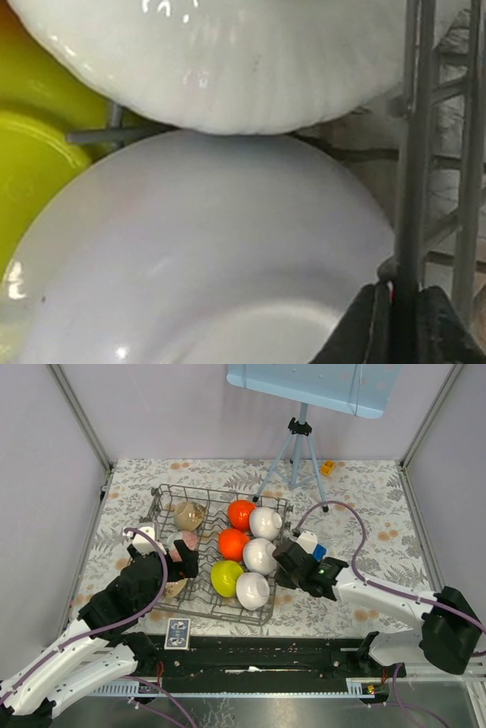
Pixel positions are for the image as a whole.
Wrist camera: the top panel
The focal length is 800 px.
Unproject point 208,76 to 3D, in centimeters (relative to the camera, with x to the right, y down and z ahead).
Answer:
(-0.6, -2.1, 16.2)

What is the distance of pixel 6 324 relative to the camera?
191mm

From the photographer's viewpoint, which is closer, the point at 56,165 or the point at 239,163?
the point at 239,163

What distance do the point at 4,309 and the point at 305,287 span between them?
6.9cm

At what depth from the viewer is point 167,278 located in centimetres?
17.1

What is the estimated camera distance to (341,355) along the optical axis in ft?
0.343

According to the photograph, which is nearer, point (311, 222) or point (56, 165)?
point (311, 222)

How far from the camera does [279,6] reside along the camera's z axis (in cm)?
15.4

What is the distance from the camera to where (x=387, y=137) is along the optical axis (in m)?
0.236

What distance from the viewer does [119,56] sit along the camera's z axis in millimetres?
162

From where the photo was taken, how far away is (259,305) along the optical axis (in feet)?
0.553

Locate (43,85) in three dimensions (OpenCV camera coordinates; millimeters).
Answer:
(-46, -23, 206)

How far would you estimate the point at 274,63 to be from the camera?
159mm

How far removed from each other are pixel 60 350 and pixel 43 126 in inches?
2.19

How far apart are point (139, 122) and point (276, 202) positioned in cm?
4.4

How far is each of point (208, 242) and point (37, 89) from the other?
0.209 ft
